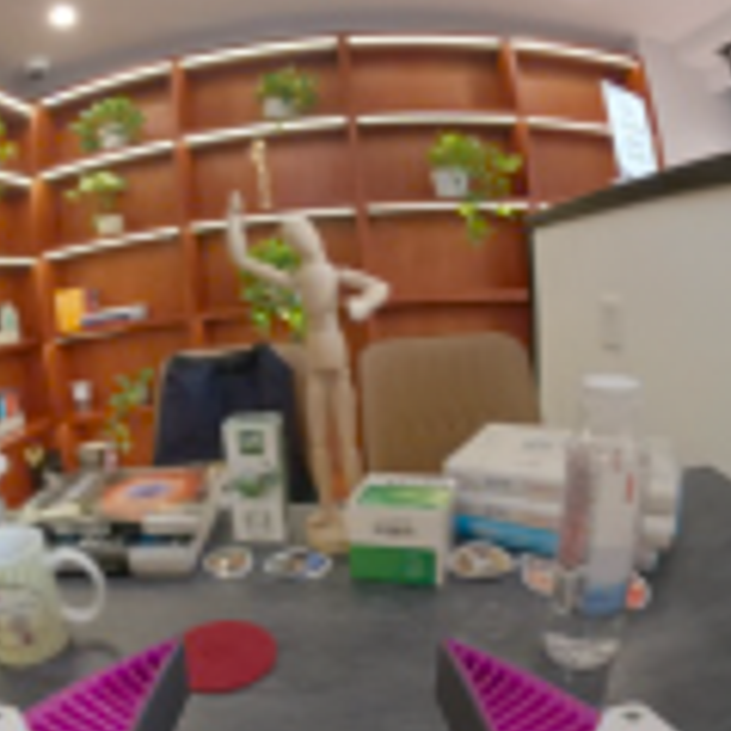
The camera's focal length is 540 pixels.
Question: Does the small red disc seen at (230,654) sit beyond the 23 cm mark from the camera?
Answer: yes

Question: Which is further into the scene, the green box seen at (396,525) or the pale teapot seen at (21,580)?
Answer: green box

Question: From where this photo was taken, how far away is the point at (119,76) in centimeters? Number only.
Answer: 210.3

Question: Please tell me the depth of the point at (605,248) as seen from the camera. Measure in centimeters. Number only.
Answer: 98.8

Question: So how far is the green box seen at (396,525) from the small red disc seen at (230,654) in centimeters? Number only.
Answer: 17.9

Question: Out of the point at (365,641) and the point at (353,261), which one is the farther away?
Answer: point at (353,261)

